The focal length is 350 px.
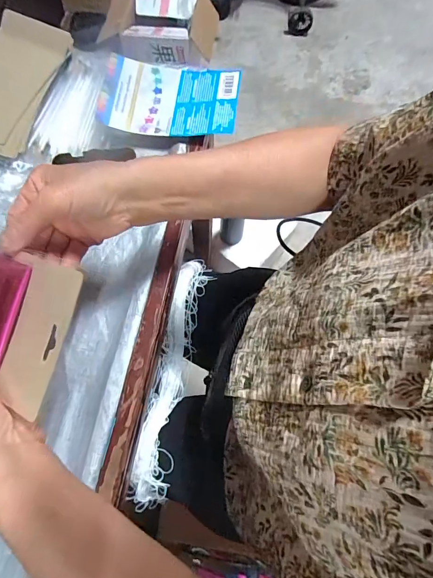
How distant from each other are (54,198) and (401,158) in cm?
27.2

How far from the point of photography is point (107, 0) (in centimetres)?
132.0

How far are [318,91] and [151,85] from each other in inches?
48.31

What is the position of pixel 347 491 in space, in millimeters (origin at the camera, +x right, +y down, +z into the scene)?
(74, 116, 207)

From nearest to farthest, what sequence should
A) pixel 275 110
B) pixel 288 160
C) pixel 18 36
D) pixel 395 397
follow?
1. pixel 395 397
2. pixel 288 160
3. pixel 18 36
4. pixel 275 110

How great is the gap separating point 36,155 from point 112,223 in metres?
0.24

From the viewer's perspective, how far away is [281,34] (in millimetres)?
1582

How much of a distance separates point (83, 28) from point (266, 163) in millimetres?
1640

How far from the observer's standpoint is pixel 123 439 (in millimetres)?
345

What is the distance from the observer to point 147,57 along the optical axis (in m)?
1.20

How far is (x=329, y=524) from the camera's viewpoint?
0.696 ft

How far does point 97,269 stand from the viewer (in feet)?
1.38

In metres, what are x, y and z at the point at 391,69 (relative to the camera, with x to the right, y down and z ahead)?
(0.698, -0.884, 1.503)

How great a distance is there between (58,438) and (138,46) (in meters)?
1.25

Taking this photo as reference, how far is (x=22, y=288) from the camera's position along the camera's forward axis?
0.900ft

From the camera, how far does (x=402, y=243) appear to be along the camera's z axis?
25.0cm

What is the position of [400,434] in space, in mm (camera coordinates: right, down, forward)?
(95, 77, 193)

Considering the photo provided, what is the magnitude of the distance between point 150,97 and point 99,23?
4.353 ft

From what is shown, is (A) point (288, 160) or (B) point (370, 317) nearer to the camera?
(B) point (370, 317)

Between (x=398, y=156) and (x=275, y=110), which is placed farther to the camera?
(x=275, y=110)

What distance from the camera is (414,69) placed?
148.0 cm

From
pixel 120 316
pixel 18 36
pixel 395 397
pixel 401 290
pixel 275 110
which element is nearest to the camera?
pixel 395 397
